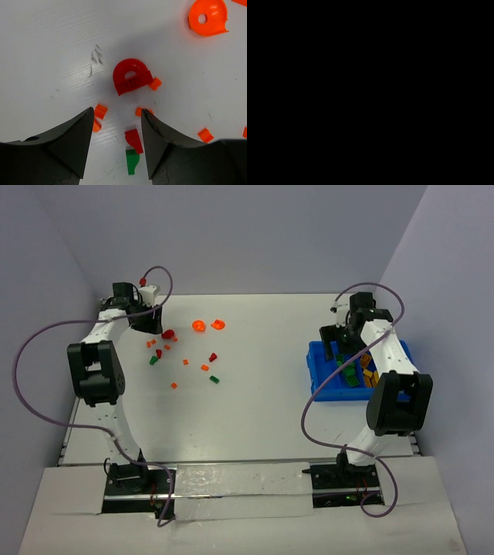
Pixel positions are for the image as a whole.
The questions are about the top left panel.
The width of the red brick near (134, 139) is 17 mm.
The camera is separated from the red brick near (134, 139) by 209 mm.
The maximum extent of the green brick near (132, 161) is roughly 35 mm.
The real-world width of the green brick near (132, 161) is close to 18 mm.
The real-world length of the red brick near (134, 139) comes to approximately 35 mm.
